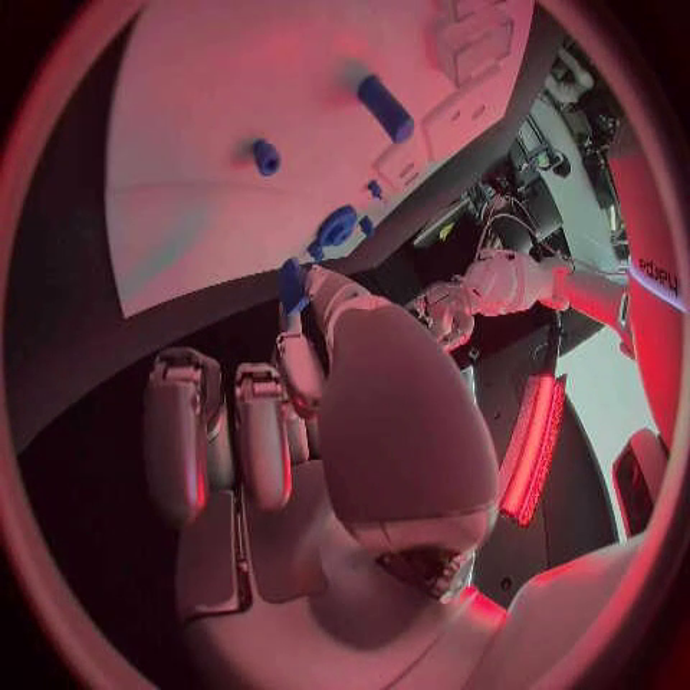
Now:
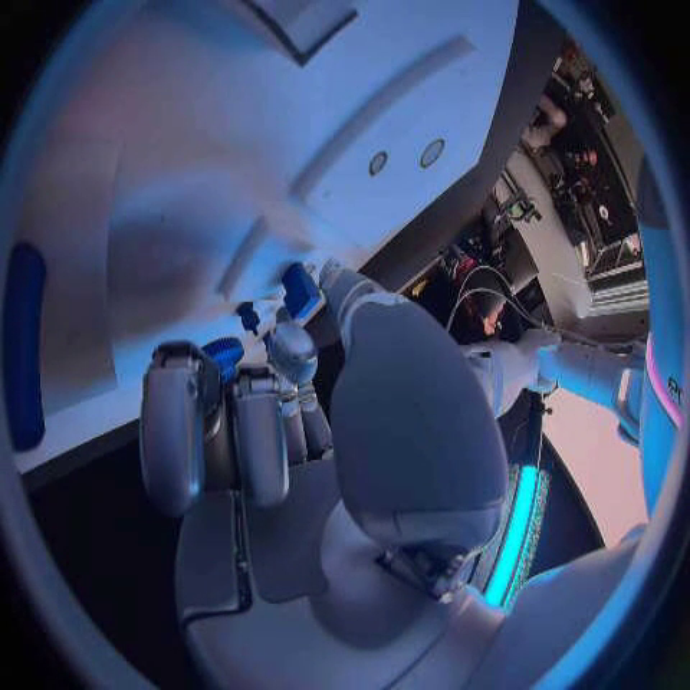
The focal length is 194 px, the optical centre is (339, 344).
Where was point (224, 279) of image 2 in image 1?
[380, 156]
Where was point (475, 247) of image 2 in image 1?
[501, 184]
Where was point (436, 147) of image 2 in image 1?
[479, 109]
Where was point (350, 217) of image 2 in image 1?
[435, 140]
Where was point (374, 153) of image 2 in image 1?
[455, 111]
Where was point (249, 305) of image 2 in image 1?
[375, 182]
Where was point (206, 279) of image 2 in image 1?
[375, 152]
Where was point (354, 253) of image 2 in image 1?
[427, 166]
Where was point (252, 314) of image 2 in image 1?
[378, 187]
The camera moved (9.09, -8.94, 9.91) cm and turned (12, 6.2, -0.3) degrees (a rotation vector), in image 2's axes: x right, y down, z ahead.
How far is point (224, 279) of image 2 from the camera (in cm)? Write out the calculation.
Same point in image 1: (380, 156)
Lens distortion: too large to triangulate
Depth by eye ≈ 9.9 cm
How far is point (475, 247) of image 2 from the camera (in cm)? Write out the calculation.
Same point in image 1: (501, 184)
Lens distortion: too large to triangulate
Depth by eye ≈ 47.8 cm
